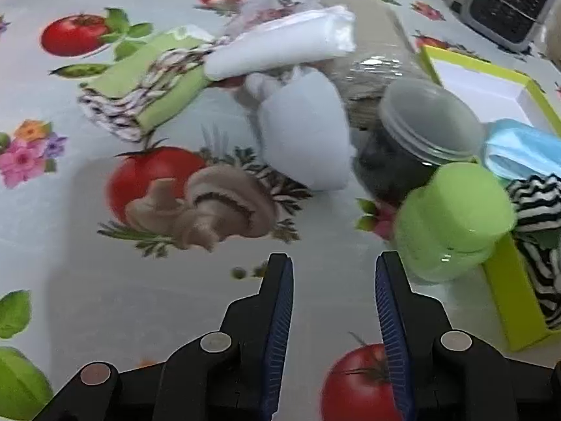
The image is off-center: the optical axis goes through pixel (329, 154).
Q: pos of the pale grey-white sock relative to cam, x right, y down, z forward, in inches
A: -0.6, -0.7, 9.1
